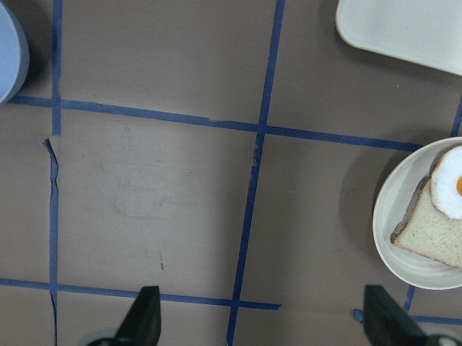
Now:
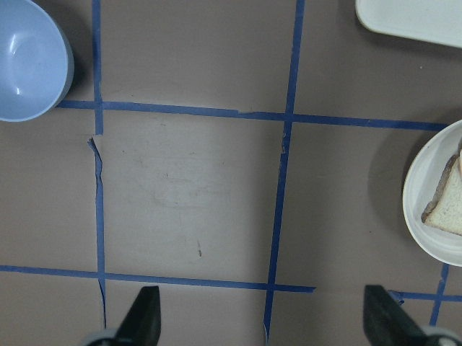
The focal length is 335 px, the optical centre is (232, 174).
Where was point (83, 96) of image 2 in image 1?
[39, 93]
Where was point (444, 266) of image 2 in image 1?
[409, 287]
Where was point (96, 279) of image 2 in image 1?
[47, 290]
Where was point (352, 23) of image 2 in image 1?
[331, 35]
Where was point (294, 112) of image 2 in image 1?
[268, 123]
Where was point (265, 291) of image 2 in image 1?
[229, 308]
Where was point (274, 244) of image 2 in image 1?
[241, 260]
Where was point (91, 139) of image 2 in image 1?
[46, 140]
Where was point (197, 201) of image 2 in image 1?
[161, 211]
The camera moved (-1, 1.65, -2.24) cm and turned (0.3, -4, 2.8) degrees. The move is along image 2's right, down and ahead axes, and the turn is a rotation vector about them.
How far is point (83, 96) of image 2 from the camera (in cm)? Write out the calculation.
In image 1: (39, 93)
Lens distortion: small
With the camera's turn undone = (39, 93) rotated by (-0.3, 4, -2.8) degrees = (66, 106)
Disparity in x = 66 - 83 = -17 px
Pixels from centre = 66 - 232 = -166 px
Depth = (focal length * move right - pixels from centre * move ahead) / disparity = (335 * (-1) - (-166) * (-2.24)) / (-17) = (-335 - 371.84) / (-17) = -706.84 / (-17) = 41.6 cm
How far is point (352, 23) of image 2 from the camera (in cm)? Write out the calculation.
In image 1: (331, 35)
Lens distortion: small
With the camera's turn undone = (331, 35) rotated by (-0.3, 4, -2.8) degrees = (350, 29)
Disparity in y = 29 - 23 = 6 px, too small to triangulate
Depth by eye ≈ 39.7 cm
